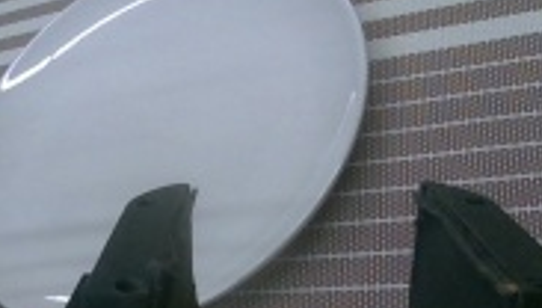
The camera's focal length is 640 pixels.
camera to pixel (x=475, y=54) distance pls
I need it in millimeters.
About 260 mm.
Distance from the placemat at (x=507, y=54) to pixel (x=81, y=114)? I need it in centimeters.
About 19.7 cm.
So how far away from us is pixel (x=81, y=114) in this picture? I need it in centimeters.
About 31.7 cm.
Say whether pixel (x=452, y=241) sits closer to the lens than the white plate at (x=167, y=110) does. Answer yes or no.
Yes.
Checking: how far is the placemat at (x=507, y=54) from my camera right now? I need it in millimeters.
About 255 mm.
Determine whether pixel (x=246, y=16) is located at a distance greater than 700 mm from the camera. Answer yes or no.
No.
